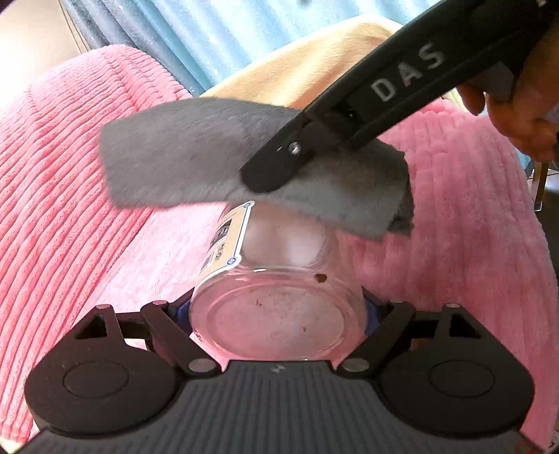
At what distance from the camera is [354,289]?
10.2 centimetres

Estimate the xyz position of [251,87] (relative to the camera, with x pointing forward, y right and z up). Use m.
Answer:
(0.521, -0.069, 0.322)

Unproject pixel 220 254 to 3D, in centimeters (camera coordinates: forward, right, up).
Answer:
(10.9, -2.6, -1.0)

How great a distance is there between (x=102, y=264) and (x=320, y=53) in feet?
1.906

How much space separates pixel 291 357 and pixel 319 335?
0.056 feet

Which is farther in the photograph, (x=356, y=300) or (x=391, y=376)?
(x=356, y=300)

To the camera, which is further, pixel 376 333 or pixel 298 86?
pixel 298 86

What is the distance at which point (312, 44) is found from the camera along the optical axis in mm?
411

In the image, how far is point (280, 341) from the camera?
10.4 centimetres

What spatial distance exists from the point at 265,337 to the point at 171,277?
0.200m

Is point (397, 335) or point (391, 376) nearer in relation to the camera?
point (391, 376)

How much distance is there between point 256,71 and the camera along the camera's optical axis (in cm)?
49.0

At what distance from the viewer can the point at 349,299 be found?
100 millimetres

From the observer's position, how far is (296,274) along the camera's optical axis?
0.319 ft

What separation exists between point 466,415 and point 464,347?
0.027m

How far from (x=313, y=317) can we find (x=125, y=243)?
0.467m

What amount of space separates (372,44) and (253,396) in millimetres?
531

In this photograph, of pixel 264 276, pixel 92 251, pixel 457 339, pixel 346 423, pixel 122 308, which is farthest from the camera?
pixel 92 251

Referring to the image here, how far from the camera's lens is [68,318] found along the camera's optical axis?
0.326 m

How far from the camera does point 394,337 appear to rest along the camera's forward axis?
7.3 cm

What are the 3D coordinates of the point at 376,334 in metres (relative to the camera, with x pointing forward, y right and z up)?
(0.075, 0.030, -0.033)

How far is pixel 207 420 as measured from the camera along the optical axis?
4.1 centimetres

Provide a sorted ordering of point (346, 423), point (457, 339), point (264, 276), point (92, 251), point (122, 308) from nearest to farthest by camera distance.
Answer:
point (346, 423), point (457, 339), point (264, 276), point (122, 308), point (92, 251)
